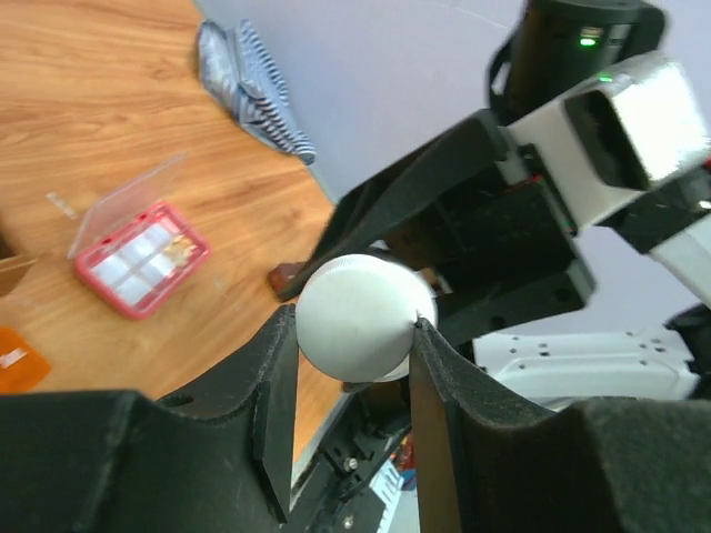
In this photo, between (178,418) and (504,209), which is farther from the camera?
(504,209)

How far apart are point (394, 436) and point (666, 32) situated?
0.433 metres

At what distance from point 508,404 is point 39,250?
0.355 metres

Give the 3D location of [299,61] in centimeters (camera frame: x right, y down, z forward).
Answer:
(-10.4, -34.4, 71.0)

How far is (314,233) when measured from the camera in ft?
1.975

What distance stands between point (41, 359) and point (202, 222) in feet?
0.712

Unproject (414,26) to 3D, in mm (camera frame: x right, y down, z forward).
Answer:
(77, -360, 634)

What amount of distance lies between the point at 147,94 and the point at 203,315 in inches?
10.38

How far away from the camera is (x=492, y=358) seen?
424mm

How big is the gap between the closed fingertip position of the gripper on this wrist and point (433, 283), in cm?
11.5

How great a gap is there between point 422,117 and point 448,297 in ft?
1.674

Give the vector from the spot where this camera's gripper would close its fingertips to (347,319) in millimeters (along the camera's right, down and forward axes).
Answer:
(-4, -3, -15)

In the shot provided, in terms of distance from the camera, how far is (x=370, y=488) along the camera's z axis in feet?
1.493

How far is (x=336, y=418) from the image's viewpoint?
0.467m

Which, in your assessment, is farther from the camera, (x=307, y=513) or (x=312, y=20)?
(x=312, y=20)

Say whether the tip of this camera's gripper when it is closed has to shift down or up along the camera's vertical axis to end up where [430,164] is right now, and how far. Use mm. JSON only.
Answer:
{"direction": "up", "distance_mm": 64}

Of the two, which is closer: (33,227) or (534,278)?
(534,278)

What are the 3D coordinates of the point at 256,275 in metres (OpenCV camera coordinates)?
(-0.116, 0.006, 0.473)

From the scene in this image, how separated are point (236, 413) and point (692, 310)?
1.634 ft

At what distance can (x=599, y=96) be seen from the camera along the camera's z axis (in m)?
0.148

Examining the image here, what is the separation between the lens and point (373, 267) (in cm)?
13.2

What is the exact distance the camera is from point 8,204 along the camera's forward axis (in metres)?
0.310

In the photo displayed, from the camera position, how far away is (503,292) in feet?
0.669

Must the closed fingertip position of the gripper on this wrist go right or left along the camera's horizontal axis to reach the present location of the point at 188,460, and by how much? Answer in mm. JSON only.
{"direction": "left", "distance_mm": 19}

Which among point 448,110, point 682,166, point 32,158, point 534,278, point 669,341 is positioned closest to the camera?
point 682,166

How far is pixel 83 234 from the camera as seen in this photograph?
0.299 m

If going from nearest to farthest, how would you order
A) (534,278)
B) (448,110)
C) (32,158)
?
(534,278)
(32,158)
(448,110)
